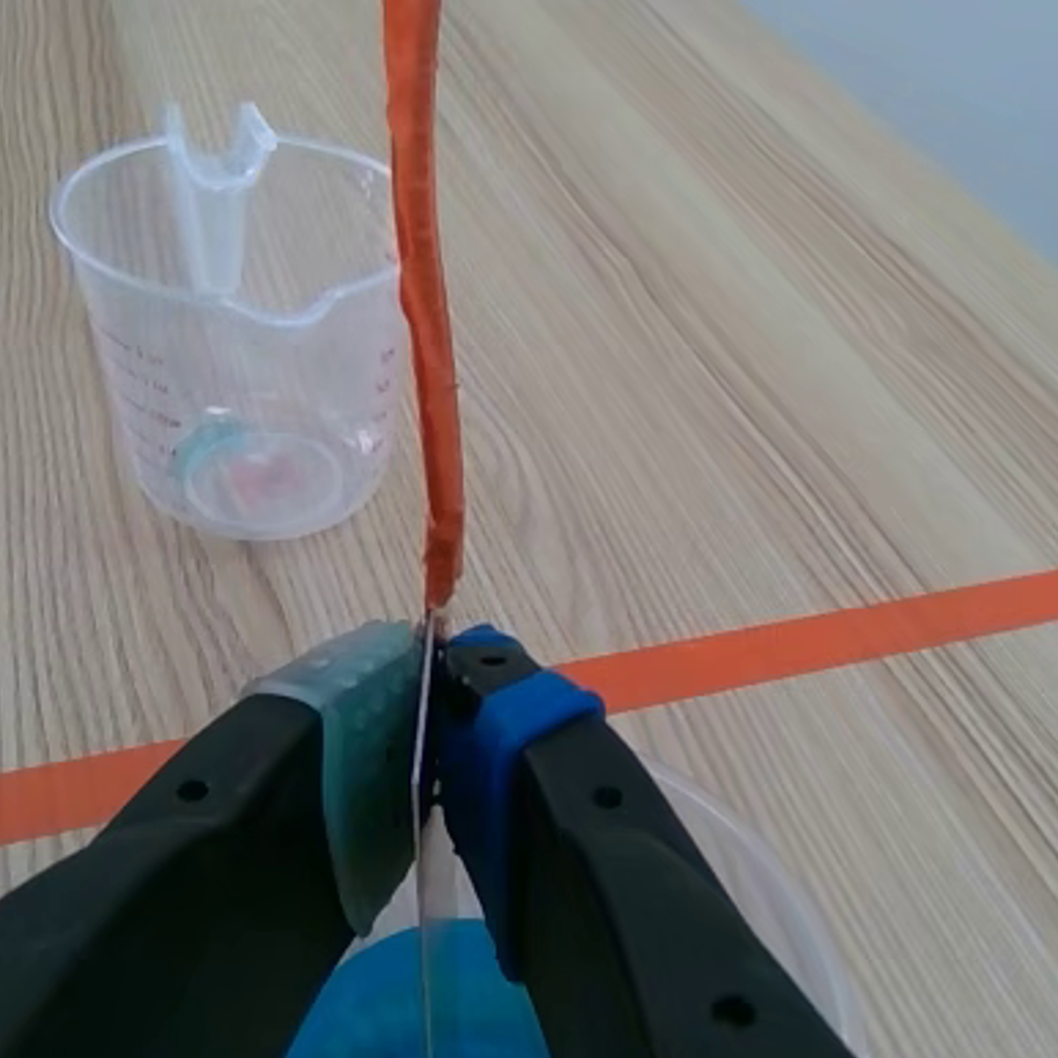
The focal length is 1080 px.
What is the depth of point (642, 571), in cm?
33.6
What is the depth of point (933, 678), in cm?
32.2
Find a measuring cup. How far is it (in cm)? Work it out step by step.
Location: (234, 269)
Opposite edges: (215, 153), (252, 538)
Size in pixels = sqrt((252 - 215)^2 + (538 - 153)^2) = 387 px
Real size ≈ 11.5 cm
Depth = focal length * real size / size in pixels = 1080 * 11.5 / 387 = 32.1 cm
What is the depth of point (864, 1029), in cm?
24.6
